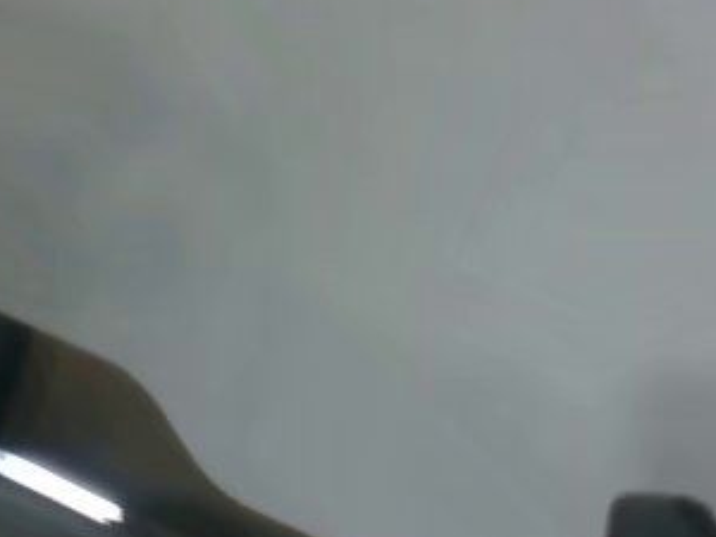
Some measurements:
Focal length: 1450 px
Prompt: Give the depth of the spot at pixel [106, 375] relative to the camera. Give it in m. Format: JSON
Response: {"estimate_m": 0.498}

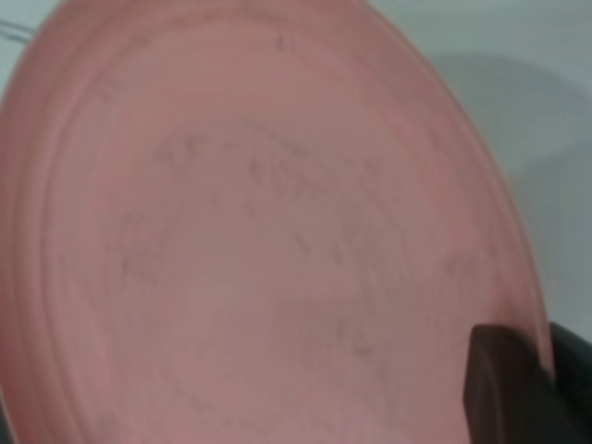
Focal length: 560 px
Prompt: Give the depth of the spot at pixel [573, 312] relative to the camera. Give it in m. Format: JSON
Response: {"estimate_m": 0.217}

